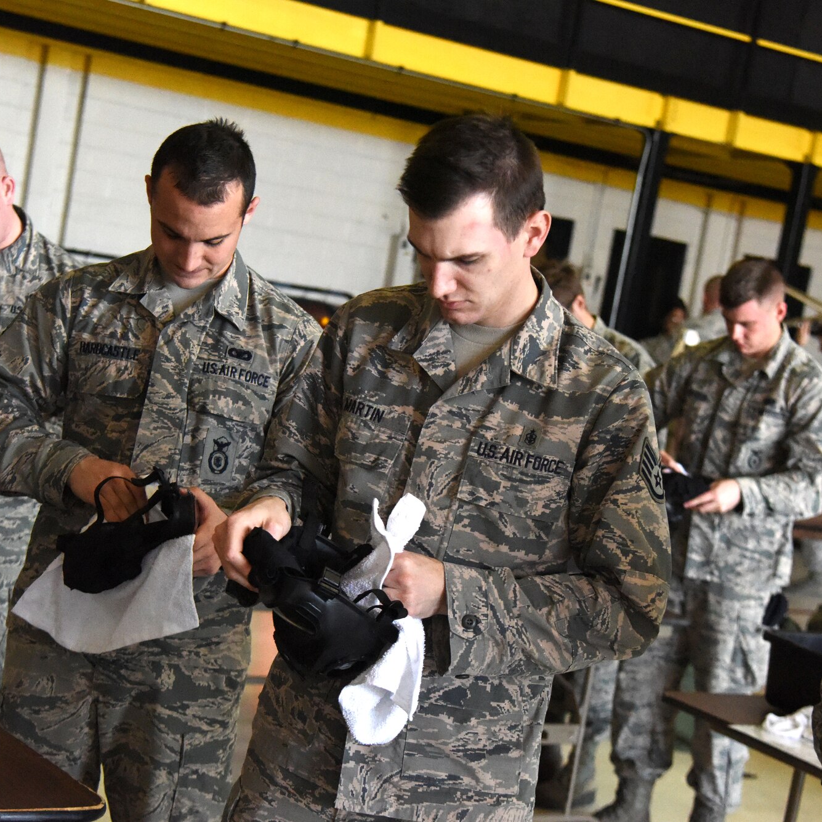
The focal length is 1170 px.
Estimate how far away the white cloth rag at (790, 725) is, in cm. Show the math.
Endpoints: (761, 724), (811, 724)
True size ≈ 11.4 cm
Apparent size = 811 − 761 = 50 px
Depth = focal length × true size / apparent size = 1170 × 11.4 / 50 = 266.8 cm
